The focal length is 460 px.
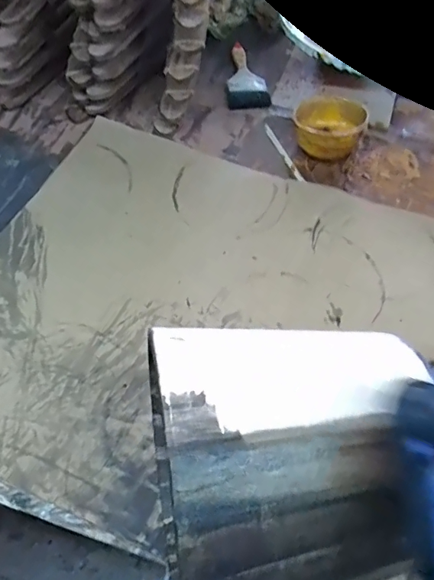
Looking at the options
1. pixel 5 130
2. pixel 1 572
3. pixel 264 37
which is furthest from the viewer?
pixel 1 572

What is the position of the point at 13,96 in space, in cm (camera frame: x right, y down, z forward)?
(-34.9, -33.2, 78.3)

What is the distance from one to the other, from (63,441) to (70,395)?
0.05 m

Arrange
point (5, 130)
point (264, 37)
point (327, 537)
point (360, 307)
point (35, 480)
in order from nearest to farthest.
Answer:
point (327, 537)
point (35, 480)
point (360, 307)
point (5, 130)
point (264, 37)

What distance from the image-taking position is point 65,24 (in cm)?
80.2

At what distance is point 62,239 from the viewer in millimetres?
655

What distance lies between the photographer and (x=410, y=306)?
0.60 m

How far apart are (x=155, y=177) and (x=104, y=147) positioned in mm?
102

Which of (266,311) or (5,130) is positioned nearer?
(266,311)

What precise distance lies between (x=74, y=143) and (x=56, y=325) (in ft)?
1.08

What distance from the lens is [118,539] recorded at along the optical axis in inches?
18.21

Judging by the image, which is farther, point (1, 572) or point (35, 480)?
point (1, 572)

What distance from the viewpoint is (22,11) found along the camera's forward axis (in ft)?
2.27

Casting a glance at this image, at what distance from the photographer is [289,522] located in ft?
0.87

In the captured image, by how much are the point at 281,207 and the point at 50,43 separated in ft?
1.66

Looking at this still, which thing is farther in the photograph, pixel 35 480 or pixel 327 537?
pixel 35 480

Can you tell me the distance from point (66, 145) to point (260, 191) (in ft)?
1.07

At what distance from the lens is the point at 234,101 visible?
80.8 centimetres

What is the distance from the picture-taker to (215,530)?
0.25m

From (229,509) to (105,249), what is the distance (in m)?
0.47

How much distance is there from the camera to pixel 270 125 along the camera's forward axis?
79.1cm

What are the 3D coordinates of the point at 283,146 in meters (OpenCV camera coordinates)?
(0.111, -0.240, 0.766)

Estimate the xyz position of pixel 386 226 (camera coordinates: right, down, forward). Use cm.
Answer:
(24.5, -9.3, 66.2)
